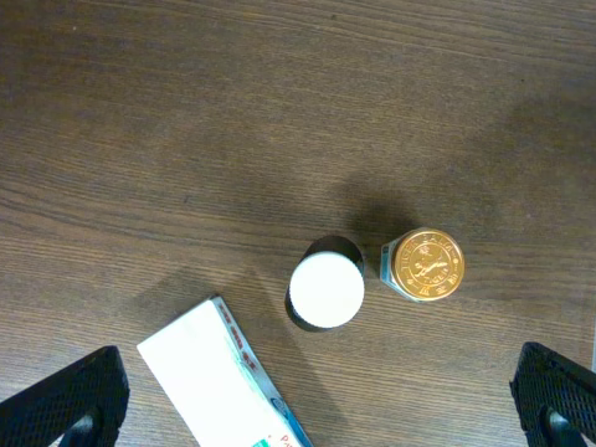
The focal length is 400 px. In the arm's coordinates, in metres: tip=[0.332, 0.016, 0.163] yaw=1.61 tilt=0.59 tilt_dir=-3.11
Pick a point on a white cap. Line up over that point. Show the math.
White cap: at (327, 281)
Spot straight below the gripper: (321, 330)
Gap right in the image ≈ 0.002 m
Gap up in the image ≈ 0.020 m
Image right, in the arm's axes = (cos(yaw), sin(yaw)) = (cos(1.61), sin(1.61)) = (-0.039, 0.999)
Image up, in the arm's axes = (-sin(yaw), cos(yaw)) = (-0.999, -0.039)
Move = gap right · image right + gap up · image up = 0.002 · (-0.039, 0.999) + 0.020 · (-0.999, -0.039) = (-0.020, 0.001) m
Target = tip + move = (0.332, 0.016) + (-0.020, 0.001) = (0.312, 0.017) m
Distance to move = √((-0.020)² + 0.001²) = 0.02002 m
Lined up before moving (within 0.02 m)? 0.02002 ≥ 0.02, so no
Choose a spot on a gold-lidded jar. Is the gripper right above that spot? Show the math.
Gold-lidded jar: at (424, 266)
Spot straight below the gripper: (321, 330)
Gap right in the image ≈ 0.055 m
Gap up in the image ≈ 0.028 m
Image right, in the arm's axes = (cos(yaw), sin(yaw)) = (cos(1.61), sin(1.61)) = (-0.039, 0.999)
Image up, in the arm's axes = (-sin(yaw), cos(yaw)) = (-0.999, -0.039)
Move = gap right · image right + gap up · image up = 0.055 · (-0.039, 0.999) + 0.028 · (-0.999, -0.039) = (-0.030, 0.054) m
Target = tip + move = (0.332, 0.016) + (-0.030, 0.054) = (0.302, 0.070) m
Distance to move = √((-0.030)² + 0.054²) = 0.062 m
Lined up (within 0.02 m)? 0.062 ≥ 0.02, so no
